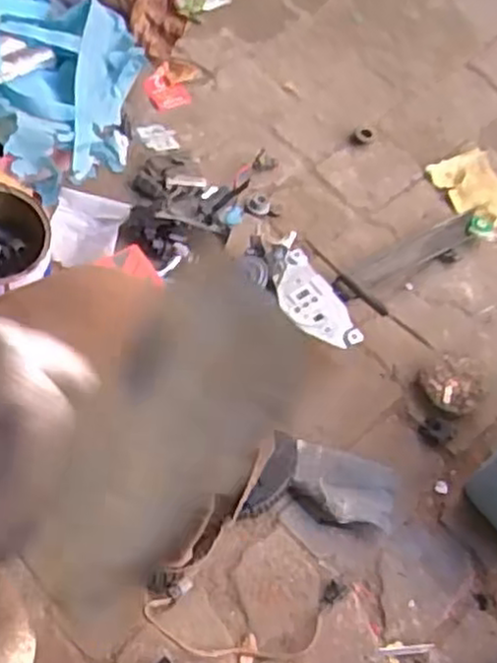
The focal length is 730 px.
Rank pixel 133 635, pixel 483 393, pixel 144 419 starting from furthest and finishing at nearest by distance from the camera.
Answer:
pixel 483 393
pixel 133 635
pixel 144 419

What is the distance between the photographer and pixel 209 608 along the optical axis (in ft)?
2.750

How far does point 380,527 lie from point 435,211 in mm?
535

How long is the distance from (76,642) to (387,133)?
3.013 feet

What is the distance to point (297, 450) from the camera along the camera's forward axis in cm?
94.0

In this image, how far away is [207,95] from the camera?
125.1cm

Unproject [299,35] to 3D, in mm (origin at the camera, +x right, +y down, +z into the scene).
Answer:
(75, -487, 1361)

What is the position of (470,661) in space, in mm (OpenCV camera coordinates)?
(265, 396, 863)

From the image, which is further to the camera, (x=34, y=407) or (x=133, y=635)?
(x=133, y=635)

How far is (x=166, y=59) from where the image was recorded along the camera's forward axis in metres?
1.261

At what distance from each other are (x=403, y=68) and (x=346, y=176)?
10.35 inches

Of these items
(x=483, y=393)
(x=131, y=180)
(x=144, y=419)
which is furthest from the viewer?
(x=131, y=180)

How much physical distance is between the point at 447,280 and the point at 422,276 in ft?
0.130

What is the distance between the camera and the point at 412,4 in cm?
150.9

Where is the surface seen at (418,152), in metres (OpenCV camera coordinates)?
(0.258, -0.270, 1.265)

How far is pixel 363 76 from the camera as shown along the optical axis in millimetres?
1324

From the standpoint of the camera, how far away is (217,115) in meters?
1.242

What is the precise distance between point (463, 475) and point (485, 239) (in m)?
0.381

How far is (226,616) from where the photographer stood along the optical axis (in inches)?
32.94

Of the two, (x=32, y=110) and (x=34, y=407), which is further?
(x=32, y=110)

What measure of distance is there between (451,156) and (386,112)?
0.412 ft

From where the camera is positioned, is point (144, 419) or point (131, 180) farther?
point (131, 180)

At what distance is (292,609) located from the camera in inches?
33.42
